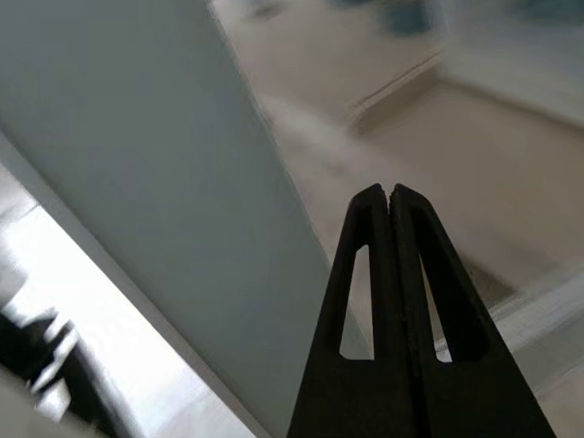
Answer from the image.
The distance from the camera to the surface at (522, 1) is 56 cm.
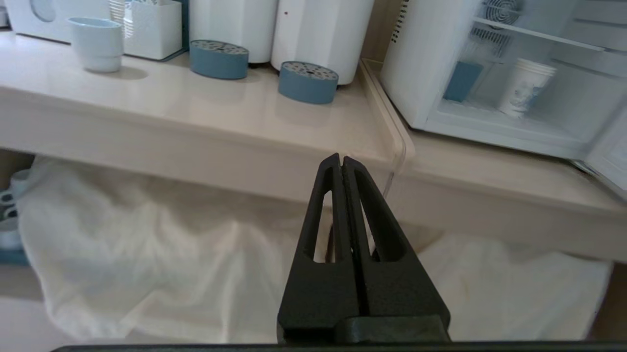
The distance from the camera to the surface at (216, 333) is 71 cm.
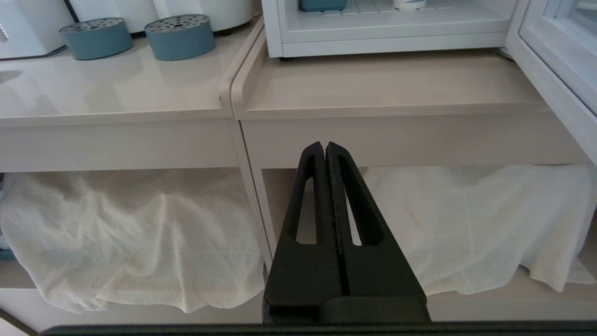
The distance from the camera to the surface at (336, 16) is 48 cm.
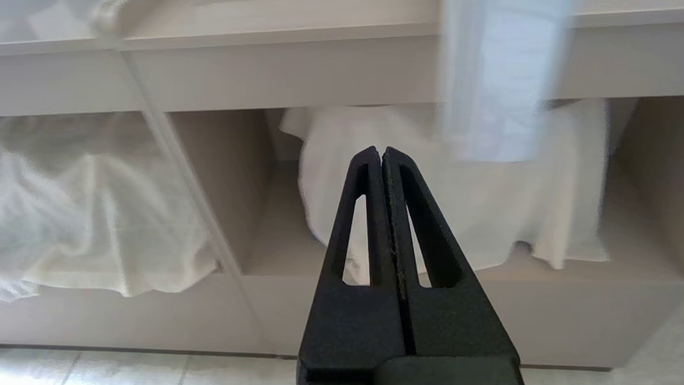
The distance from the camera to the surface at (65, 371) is 115 cm.
